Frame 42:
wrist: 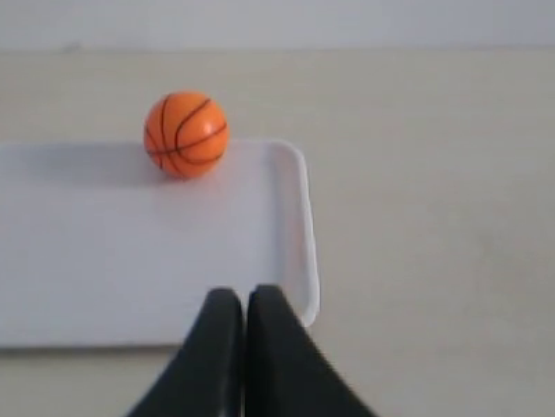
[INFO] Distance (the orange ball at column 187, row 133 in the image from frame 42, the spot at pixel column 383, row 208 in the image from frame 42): 14.1 centimetres.
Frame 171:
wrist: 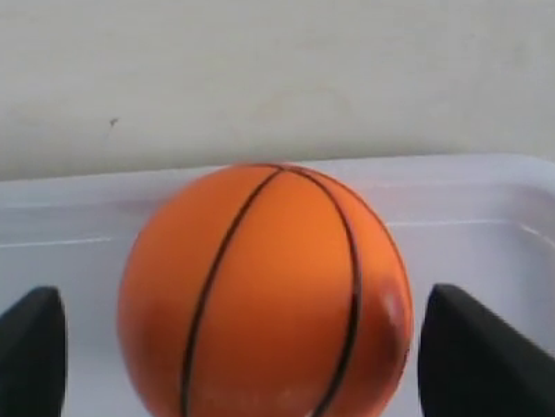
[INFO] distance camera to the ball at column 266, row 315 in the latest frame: 11.4 centimetres.
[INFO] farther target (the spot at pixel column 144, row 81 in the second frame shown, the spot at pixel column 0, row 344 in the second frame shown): The spot at pixel column 144, row 81 in the second frame shown.
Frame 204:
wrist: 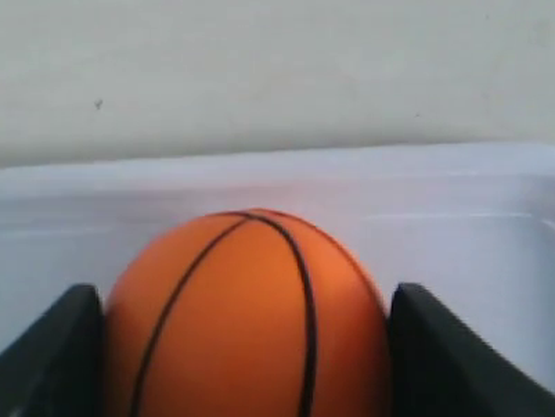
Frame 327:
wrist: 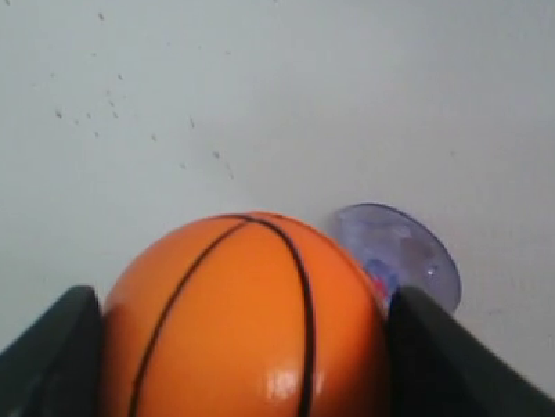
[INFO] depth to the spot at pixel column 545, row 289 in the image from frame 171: 16.8 centimetres.
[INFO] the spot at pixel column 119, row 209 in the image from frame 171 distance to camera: 17.1 centimetres.
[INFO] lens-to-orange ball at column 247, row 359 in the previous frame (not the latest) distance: 9.9 centimetres.
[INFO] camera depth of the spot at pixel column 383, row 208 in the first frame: 46.2 centimetres.
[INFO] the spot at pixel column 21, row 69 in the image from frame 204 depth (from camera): 15.9 centimetres.
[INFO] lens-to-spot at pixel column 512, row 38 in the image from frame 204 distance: 15.2 centimetres.
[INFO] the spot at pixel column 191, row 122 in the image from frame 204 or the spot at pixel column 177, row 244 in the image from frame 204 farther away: The spot at pixel column 191, row 122 in the image from frame 204.
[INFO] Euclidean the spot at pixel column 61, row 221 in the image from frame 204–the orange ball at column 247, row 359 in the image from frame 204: 7.8 centimetres.
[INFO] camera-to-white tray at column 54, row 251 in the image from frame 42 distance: 42.8 centimetres.
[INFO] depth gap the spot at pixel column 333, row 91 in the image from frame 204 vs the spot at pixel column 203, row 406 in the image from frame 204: 7.4 centimetres.
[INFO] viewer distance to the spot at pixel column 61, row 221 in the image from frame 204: 15.9 centimetres.
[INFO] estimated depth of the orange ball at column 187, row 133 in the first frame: 45.0 centimetres.
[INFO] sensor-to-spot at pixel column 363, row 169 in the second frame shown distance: 16.6 centimetres.
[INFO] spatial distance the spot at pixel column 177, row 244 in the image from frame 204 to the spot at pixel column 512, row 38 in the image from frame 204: 9.0 centimetres.
